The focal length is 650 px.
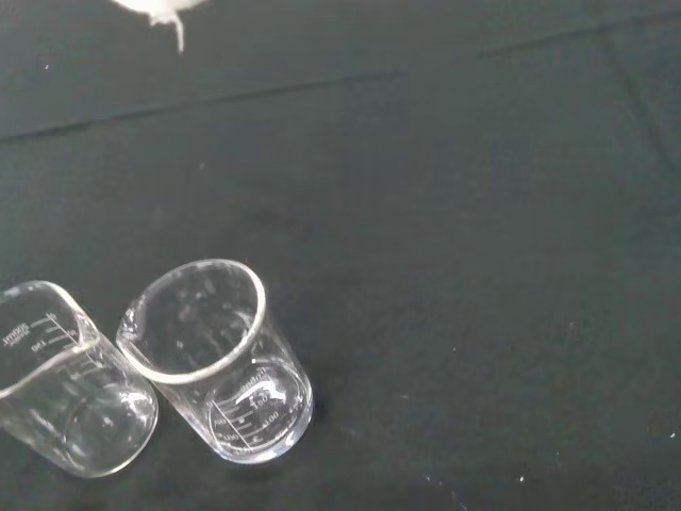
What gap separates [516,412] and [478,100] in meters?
0.26

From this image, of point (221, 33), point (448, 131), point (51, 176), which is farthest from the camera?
point (221, 33)

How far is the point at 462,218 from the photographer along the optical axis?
16.73 inches

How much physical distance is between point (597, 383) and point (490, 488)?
7.8 centimetres

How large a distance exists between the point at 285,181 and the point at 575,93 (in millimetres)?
222

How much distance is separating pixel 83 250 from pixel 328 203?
0.18 m

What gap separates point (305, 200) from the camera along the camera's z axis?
1.533 ft

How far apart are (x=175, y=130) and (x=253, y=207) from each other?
133mm

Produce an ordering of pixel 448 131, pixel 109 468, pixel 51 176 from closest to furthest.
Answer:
pixel 109 468 → pixel 448 131 → pixel 51 176

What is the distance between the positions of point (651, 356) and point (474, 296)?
9.8cm

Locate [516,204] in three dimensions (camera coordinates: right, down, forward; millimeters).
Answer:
(112, -34, 422)

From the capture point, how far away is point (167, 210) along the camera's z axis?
49.3 centimetres

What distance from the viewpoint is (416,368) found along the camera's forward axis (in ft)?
1.19

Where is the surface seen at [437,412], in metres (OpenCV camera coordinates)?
(0.050, 0.082, 0.343)

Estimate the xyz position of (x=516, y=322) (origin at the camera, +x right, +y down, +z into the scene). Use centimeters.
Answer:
(9.8, 3.7, 36.8)

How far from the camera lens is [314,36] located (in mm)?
603

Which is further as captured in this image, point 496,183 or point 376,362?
point 496,183

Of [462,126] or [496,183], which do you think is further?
[462,126]

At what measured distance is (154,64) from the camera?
632 millimetres

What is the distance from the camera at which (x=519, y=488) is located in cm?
31.0

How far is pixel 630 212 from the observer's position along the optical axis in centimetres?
40.0

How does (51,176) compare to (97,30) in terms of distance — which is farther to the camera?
(97,30)

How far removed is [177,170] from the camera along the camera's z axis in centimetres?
52.0
